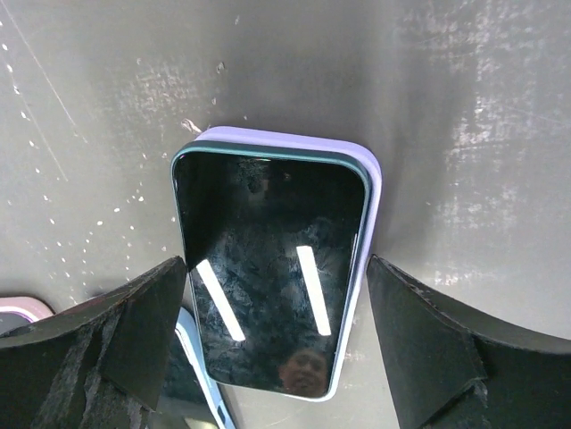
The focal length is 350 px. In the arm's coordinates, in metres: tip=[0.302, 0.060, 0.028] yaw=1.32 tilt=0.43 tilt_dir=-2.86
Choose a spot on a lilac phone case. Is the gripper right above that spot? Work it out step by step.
Lilac phone case: pixel (370, 209)
Where the gripper would land: (276, 264)
Gap right in the image: about 0.034 m
Gap up in the image: about 0.035 m
Image right, in the arm's axes = (cos(yaw), sin(yaw)) = (cos(1.32), sin(1.32)) = (0.248, 0.969)
Image up, in the arm's axes = (-sin(yaw), cos(yaw)) = (-0.969, 0.248)
Move = gap right * image right + gap up * image up = 0.034 * (0.248, 0.969) + 0.035 * (-0.969, 0.248) = (-0.025, 0.042) m
Goal = tip + move = (0.302, 0.060) + (-0.025, 0.042) = (0.277, 0.102) m
Distance to move = sqrt((-0.025)^2 + 0.042^2) = 0.049 m
Lined up (within 0.02 m)? 0.049 >= 0.02, so no
